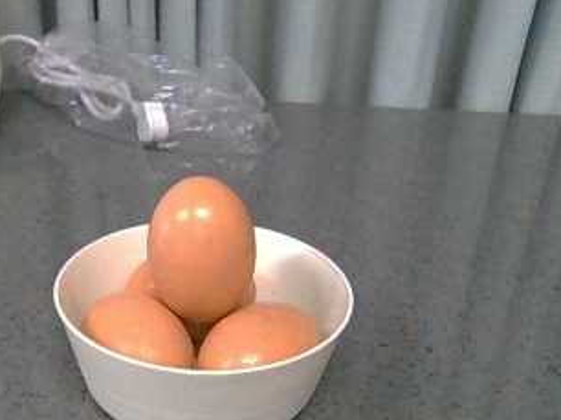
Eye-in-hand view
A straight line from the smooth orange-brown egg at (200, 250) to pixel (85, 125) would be 35.8 cm long.
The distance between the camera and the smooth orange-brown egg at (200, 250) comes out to 27.2 cm.
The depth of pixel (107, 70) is 61.5 cm.
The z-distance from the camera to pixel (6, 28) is 67.1 cm.
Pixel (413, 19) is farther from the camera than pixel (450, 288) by 29.4 cm.
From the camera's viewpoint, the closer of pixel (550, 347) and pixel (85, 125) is pixel (550, 347).
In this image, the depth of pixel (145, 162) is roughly 54.1 cm.
